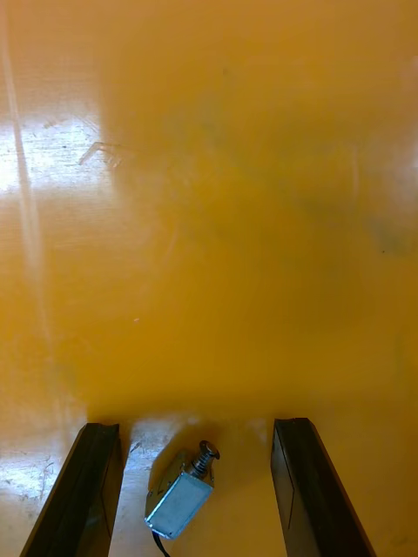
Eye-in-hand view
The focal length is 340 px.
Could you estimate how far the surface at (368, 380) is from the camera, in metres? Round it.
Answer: 0.10 metres
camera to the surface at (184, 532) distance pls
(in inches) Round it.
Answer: 4 inches
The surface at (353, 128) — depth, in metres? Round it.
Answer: 0.09 metres
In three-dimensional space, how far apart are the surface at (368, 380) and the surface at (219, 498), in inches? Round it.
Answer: 2 inches
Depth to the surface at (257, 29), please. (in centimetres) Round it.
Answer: 8 centimetres
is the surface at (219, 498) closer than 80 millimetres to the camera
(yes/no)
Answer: no
